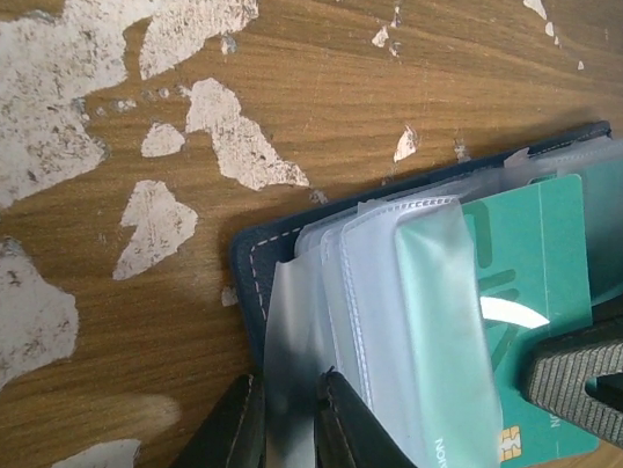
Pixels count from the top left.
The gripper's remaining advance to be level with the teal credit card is 0.033 m.
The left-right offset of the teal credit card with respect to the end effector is 0.060 m to the right.
